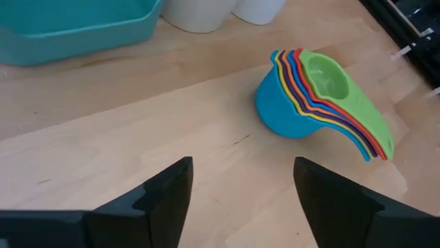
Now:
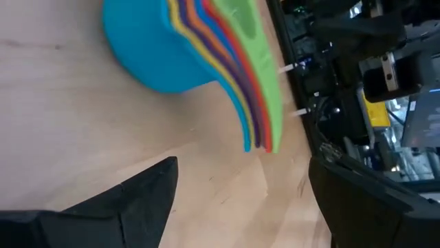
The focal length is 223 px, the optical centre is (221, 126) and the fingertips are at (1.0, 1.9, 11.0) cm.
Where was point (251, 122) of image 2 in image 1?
[364, 143]
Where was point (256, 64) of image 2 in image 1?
[352, 111]
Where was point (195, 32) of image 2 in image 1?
[312, 112]
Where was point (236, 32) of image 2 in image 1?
[334, 102]
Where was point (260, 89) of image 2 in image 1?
[359, 123]
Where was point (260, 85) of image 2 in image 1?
[358, 120]
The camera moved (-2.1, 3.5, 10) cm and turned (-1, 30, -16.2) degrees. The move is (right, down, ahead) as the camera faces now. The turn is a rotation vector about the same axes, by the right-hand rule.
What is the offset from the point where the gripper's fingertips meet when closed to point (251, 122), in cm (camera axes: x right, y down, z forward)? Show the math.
Same point in image 1: (364, 143)
Lens distortion: small
Corrected for the turn = (364, 143) rotated by (1, -30, 16.2) degrees = (225, 155)
Disparity in y = 155 − 122 = 33 px
Pixels from centre = 155 − 126 = 29 px
Depth = (focal length × move down − pixels from centre × move ahead) / disparity = (223 × 3.5 − 29 × 10) / 33 = (780.5 − 290) / 33 = 490.5 / 33 = 14.9 cm
Right of the camera = (x − centre x) × depth / focal length = (251 − 221) × 14.9 / 223 = 2.0 cm
Down from the camera = (y − centre y) × depth / focal length = (122 − 126) × 14.9 / 223 = -0.3 cm
From the fingertips = (right, down, depth) − fingertips = (2.0, -0.3, 14.9) − (1.0, 1.9, 11.0) = (1.0, -2.2, 3.9) cm
Between the fingers? no
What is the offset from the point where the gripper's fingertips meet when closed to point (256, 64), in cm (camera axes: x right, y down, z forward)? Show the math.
Same point in image 1: (352, 111)
Lens distortion: small
Corrected for the turn = (352, 111) rotated by (1, -30, 16.2) degrees = (224, 126)
Disparity in y = 126 − 64 = 62 px
Pixels from centre = 126 − 126 = 0 px
Depth = (focal length × move down − pixels from centre × move ahead) / disparity = (223 × 3.5 − 0 × 10) / 62 = (780.5 − 0) / 62 = 780.5 / 62 = 12.6 cm
Right of the camera = (x − centre x) × depth / focal length = (256 − 221) × 12.6 / 223 = 2.0 cm
Down from the camera = (y − centre y) × depth / focal length = (64 − 126) × 12.6 / 223 = -3.5 cm
From the fingertips = (right, down, depth) − fingertips = (2.0, -3.5, 12.6) − (1.0, 1.9, 11.0) = (1.0, -5.4, 1.6) cm
Between the fingers? no
